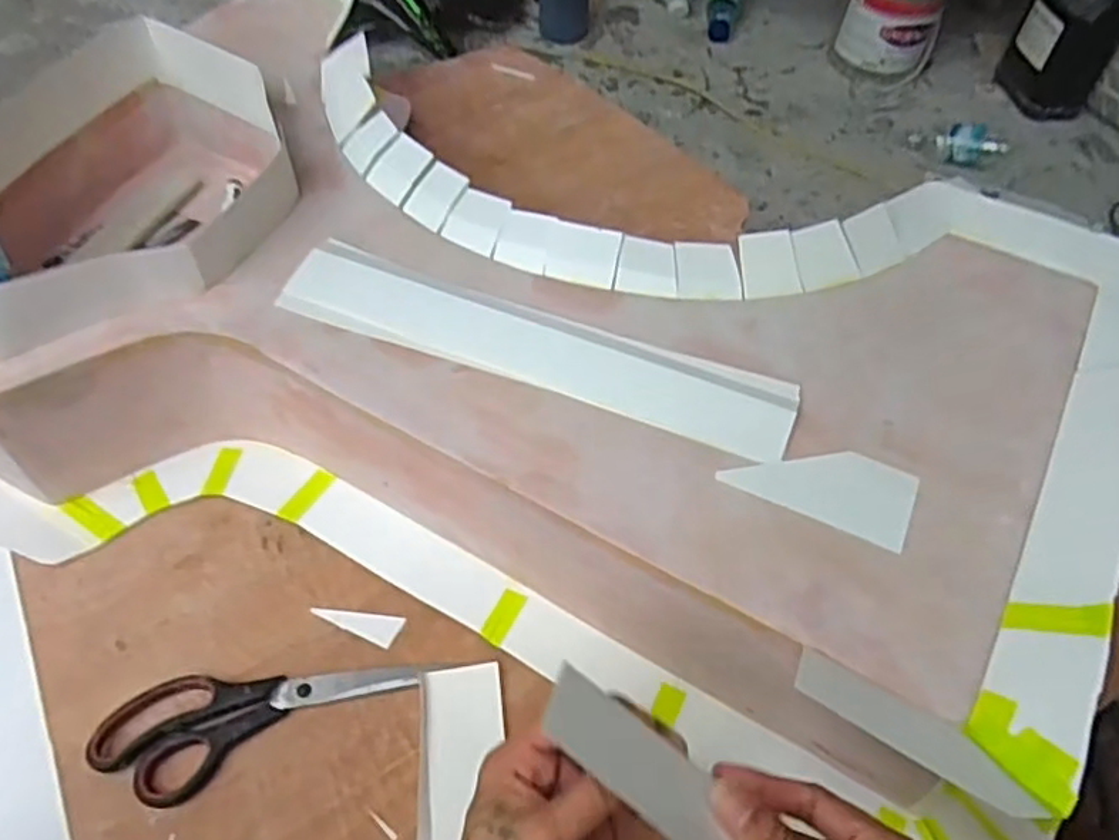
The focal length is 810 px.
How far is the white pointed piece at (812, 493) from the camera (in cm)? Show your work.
Edge pixels: (717, 471), (903, 546)
Actual size across the view ~ 12.3 cm
Size in pixels = sqrt((903 - 717)**2 + (546 - 471)**2) = 201 px
Distance from the camera = focal length * actual size / size in pixels = 810 * 12.3 / 201 = 49.6 cm
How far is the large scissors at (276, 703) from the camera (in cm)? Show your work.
Edge pixels: (145, 805), (425, 667)
Actual size across the view ~ 20.0 cm
Size in pixels = sqrt((425 - 145)**2 + (805 - 667)**2) = 312 px
Distance from the camera = focal length * actual size / size in pixels = 810 * 20.0 / 312 = 51.9 cm
